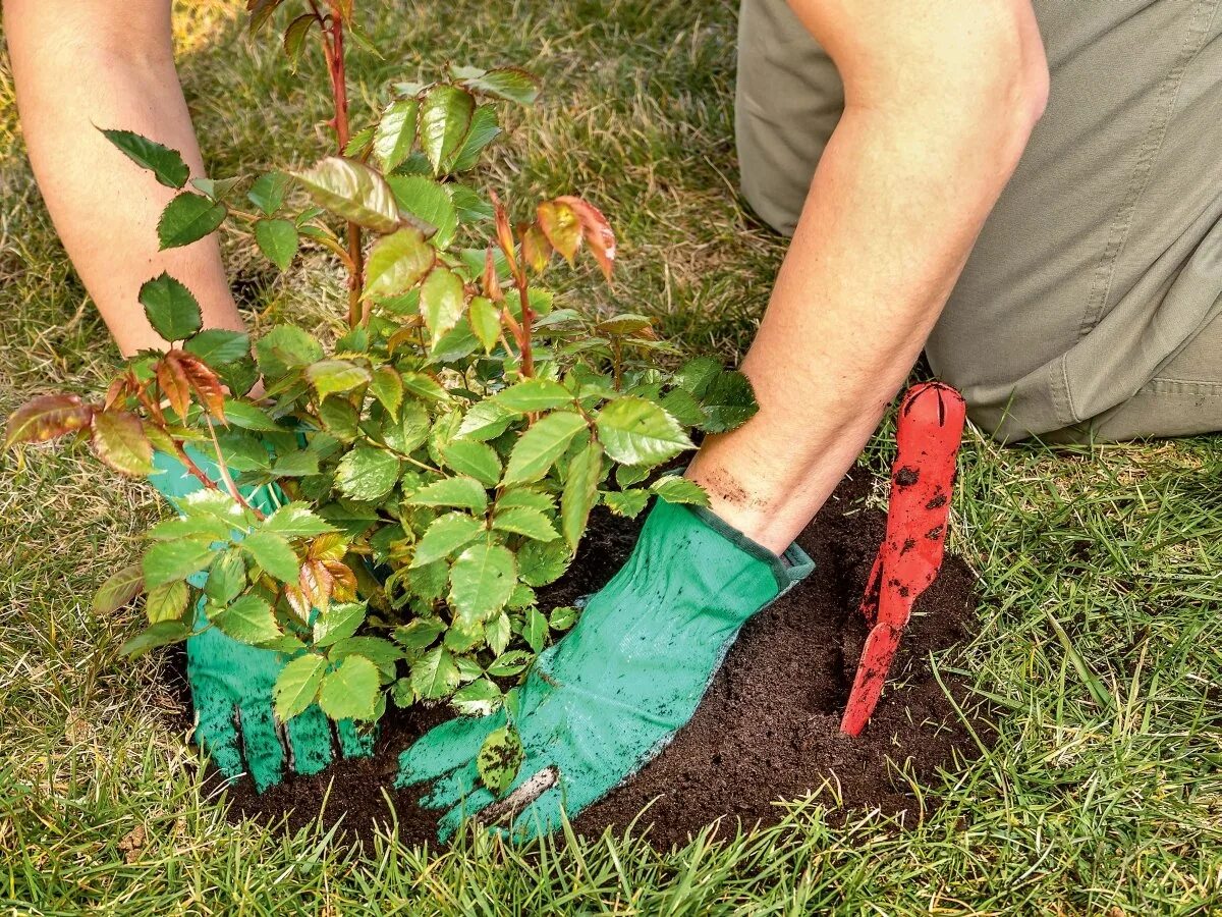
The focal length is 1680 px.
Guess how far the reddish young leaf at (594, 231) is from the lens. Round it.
Roughly 0.72 m.

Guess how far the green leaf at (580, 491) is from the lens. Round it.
Roughly 0.78 m.

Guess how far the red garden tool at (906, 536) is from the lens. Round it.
Roughly 0.89 m.

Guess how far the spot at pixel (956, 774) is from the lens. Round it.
Roughly 0.95 m.

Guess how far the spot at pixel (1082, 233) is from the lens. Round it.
Roughly 1.09 m.

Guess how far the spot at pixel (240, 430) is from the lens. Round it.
Roughly 0.85 m.

